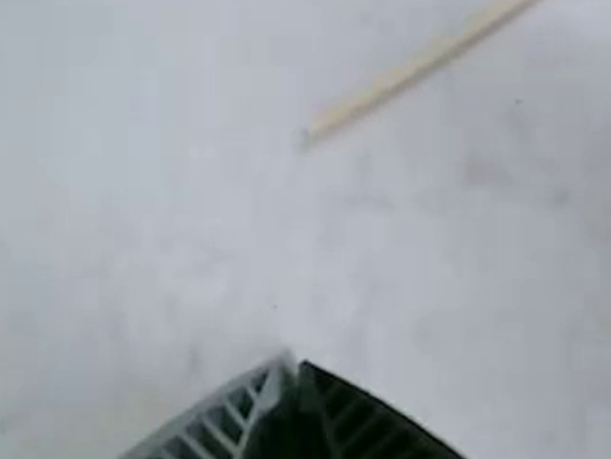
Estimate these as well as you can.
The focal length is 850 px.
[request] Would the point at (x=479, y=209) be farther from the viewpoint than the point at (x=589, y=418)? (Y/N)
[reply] Y
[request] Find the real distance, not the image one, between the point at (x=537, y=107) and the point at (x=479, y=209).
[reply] about 1.3 inches
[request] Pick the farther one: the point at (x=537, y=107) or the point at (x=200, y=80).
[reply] the point at (x=200, y=80)
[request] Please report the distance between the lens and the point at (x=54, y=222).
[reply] about 10.1 inches
